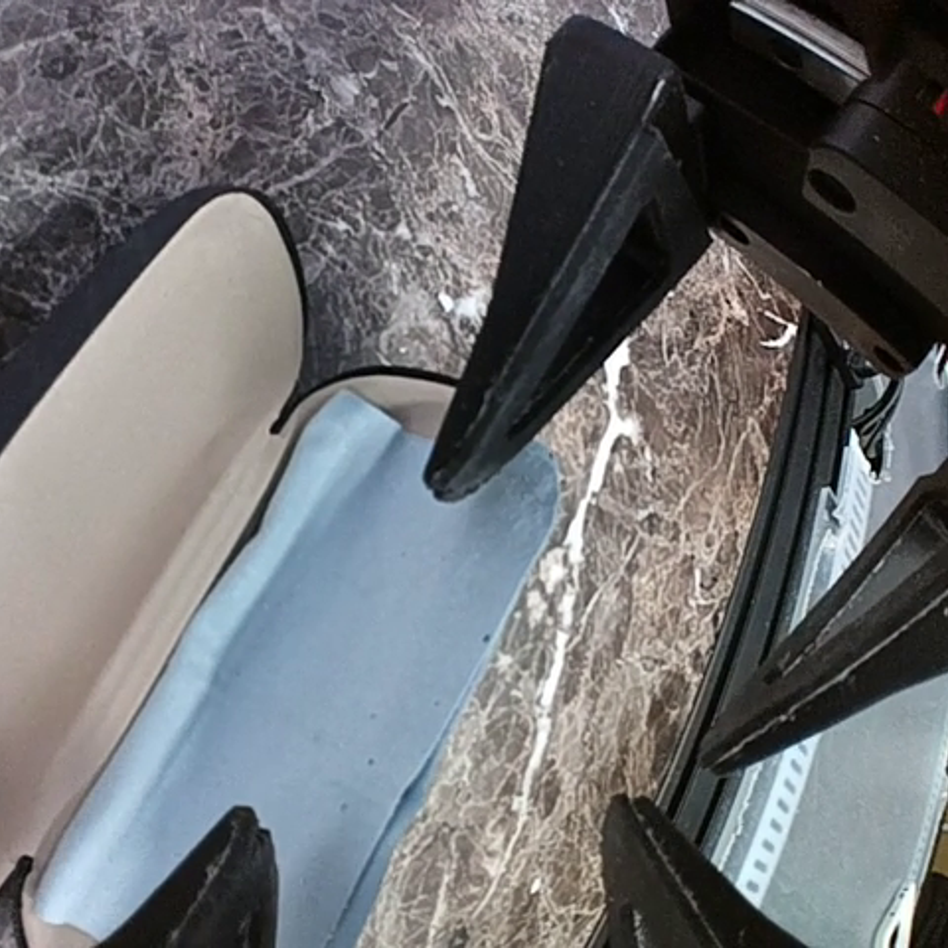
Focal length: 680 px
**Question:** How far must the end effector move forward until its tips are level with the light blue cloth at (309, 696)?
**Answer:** 3.4 centimetres

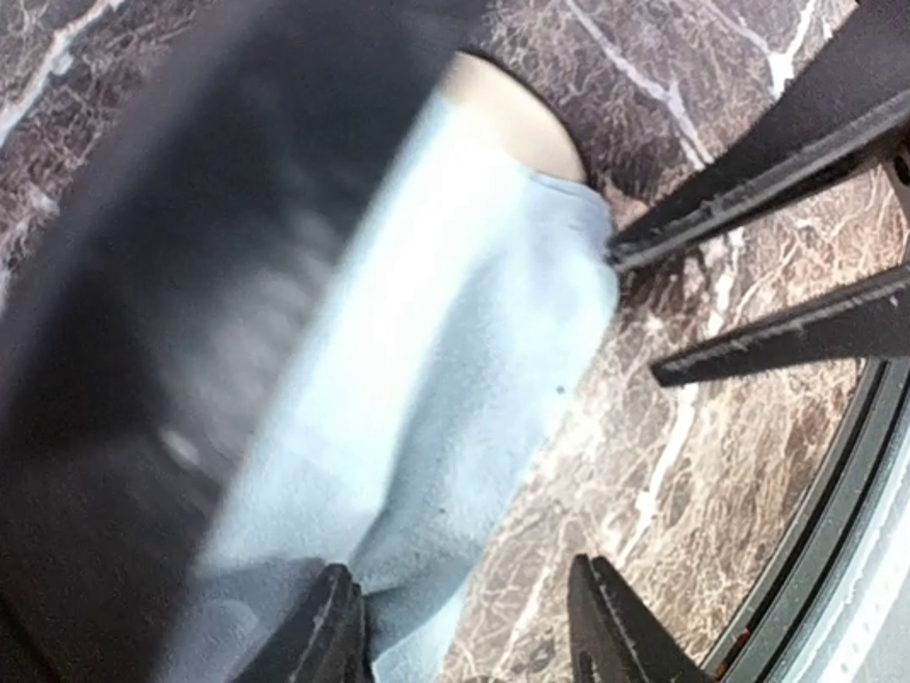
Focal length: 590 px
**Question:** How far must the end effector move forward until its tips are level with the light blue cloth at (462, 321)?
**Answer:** 3.6 centimetres

